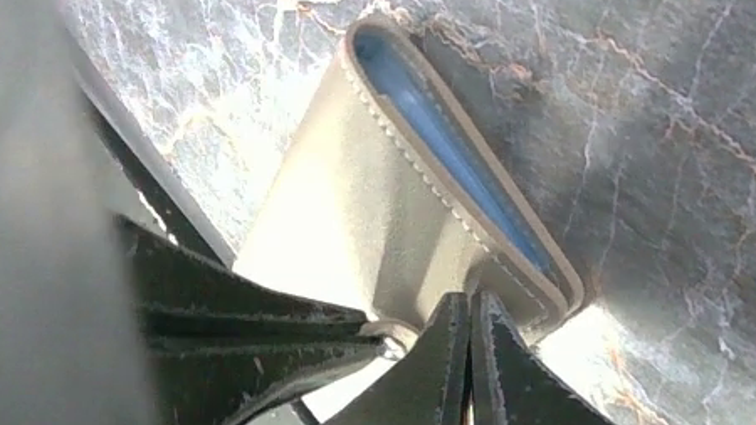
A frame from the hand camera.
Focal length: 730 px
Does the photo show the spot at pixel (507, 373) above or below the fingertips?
The spot at pixel (507, 373) appears below the fingertips in the photo.

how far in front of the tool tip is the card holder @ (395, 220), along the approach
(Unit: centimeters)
Around 1.7 cm to go.

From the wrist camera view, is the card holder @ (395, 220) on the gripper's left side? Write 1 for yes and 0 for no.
1

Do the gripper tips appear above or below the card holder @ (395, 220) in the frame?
The gripper tips appear below the card holder @ (395, 220) in the frame.

